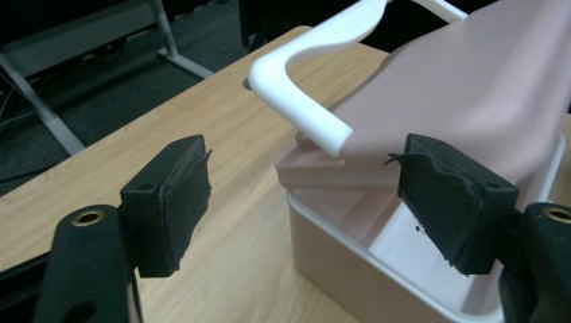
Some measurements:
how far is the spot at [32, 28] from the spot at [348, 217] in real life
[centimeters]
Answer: ~192.7cm
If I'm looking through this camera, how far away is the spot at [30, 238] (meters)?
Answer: That's 0.344m.
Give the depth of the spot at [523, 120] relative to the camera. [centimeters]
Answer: Estimated at 11.9cm.
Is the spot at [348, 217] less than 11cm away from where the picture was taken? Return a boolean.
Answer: False
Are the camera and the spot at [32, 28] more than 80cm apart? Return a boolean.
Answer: True
